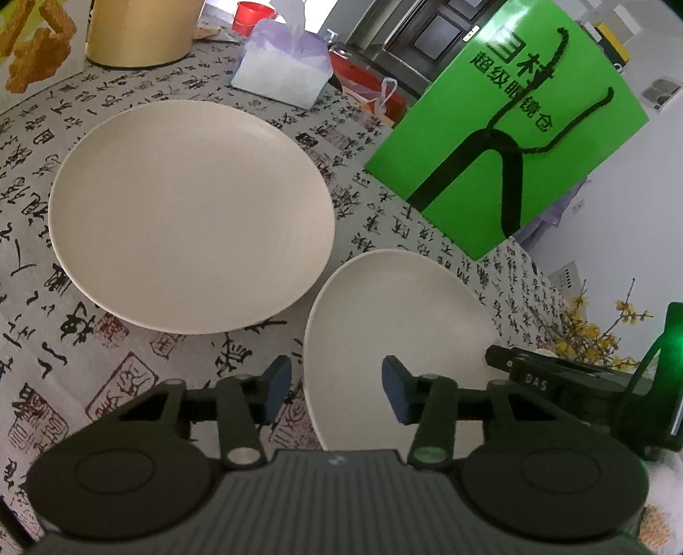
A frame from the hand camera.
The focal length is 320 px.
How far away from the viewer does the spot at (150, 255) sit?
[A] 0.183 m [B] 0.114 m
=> A
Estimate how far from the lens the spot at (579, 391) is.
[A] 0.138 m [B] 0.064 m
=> A
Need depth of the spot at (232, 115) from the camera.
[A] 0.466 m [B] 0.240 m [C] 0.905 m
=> B
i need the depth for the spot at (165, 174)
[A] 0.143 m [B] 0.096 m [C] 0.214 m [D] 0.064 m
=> C
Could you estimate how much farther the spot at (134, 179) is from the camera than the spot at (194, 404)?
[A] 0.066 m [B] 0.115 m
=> B
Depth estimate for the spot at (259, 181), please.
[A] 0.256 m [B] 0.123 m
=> A
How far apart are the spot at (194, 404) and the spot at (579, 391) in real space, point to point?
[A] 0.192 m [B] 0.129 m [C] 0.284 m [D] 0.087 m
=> A
